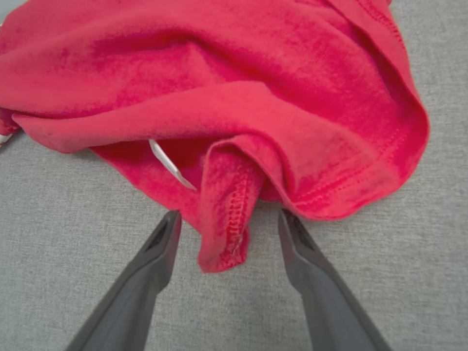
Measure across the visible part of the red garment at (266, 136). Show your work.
Physical size: about 22.3 cm
Edge pixels: (30, 136), (427, 136)
Apparent size = 427 - 30 = 397 px
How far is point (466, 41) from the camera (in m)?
0.132
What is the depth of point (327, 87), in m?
0.115
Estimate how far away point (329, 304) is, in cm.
6.5
